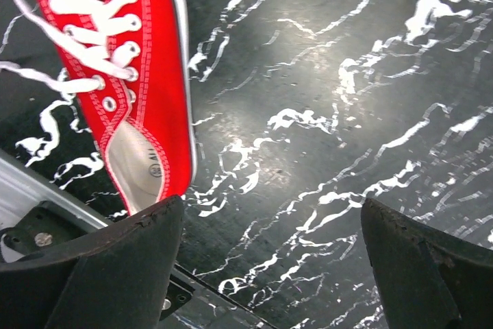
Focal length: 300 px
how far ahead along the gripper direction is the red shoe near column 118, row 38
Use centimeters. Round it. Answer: roughly 10 cm
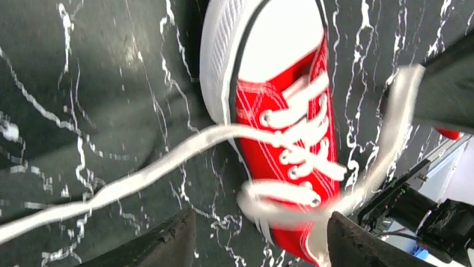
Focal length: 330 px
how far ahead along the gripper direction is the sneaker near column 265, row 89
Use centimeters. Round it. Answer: roughly 7 cm
